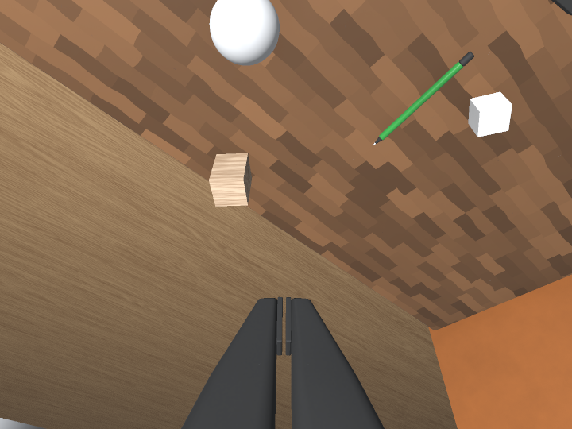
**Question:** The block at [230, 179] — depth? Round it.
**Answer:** Its depth is about 45 cm.

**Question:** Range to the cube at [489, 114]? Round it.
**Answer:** Roughly 41 cm.

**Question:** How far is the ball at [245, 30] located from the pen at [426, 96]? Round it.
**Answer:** 22 cm

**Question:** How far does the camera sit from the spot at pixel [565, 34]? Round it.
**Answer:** 38 cm from the camera.

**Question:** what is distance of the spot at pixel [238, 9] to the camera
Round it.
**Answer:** I'd estimate 32 cm.

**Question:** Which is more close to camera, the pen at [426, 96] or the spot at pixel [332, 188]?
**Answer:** The pen at [426, 96] is closer.

